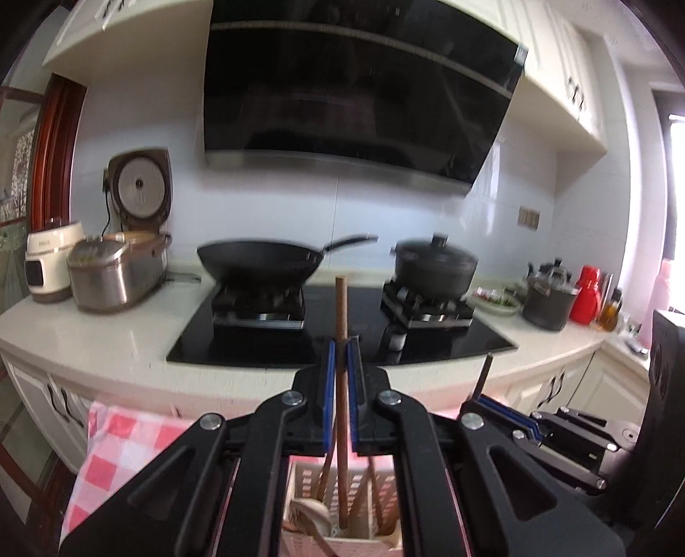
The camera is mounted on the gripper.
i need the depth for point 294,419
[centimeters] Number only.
7.5
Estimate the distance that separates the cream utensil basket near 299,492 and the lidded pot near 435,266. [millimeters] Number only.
539
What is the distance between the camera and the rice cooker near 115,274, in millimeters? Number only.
462
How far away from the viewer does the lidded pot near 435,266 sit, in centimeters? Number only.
60.2
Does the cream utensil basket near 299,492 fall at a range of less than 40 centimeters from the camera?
Yes
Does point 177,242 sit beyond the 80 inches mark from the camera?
No
